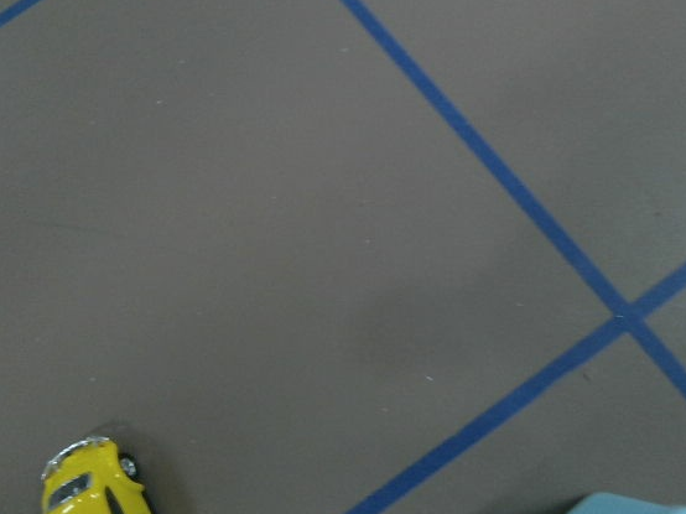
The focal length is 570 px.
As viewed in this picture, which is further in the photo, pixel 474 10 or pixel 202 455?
pixel 474 10

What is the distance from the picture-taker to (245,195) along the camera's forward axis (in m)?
0.355

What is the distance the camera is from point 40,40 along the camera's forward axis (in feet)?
1.319

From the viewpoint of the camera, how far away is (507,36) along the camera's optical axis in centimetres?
35.7

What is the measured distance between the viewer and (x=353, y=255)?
0.338 meters

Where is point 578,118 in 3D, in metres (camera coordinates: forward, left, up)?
(0.340, -0.141, 0.083)

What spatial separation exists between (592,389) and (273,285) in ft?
0.617

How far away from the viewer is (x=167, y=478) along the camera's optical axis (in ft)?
1.061

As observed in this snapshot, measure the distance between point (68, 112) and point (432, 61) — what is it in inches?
9.53

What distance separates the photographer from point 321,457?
31.5 centimetres

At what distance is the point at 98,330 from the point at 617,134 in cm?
33.2

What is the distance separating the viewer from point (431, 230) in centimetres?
33.6

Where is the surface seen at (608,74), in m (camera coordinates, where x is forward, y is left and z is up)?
(0.343, -0.161, 0.110)

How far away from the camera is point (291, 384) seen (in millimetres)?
326

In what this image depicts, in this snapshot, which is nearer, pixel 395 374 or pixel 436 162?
pixel 395 374

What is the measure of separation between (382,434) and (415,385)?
0.106 feet

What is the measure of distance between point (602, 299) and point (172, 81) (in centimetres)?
29.9

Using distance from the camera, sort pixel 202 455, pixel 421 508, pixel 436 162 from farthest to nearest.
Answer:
pixel 436 162 → pixel 202 455 → pixel 421 508

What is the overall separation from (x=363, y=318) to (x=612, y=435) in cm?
14.7

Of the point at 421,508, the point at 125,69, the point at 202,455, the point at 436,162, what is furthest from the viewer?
the point at 125,69

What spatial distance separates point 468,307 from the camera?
1.061 feet

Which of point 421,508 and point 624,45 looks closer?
point 421,508

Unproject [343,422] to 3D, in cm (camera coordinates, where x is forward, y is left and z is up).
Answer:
(31.8, 0.0, -9.3)
